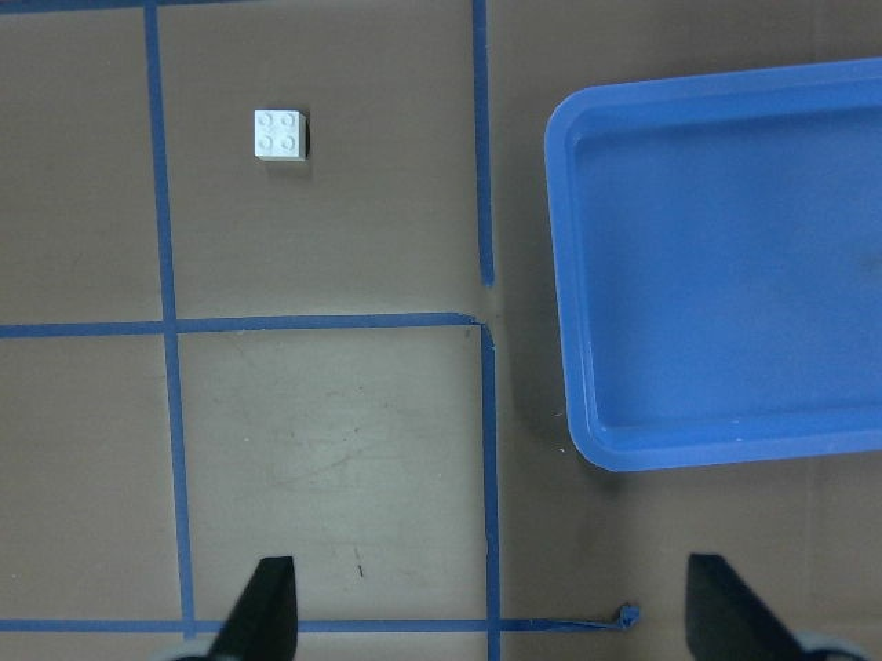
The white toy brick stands 2.1 cm high.
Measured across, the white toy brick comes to 3.5 cm.
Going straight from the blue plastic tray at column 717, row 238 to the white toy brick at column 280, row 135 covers 32.3 cm.
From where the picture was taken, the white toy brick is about 45.4 cm away.
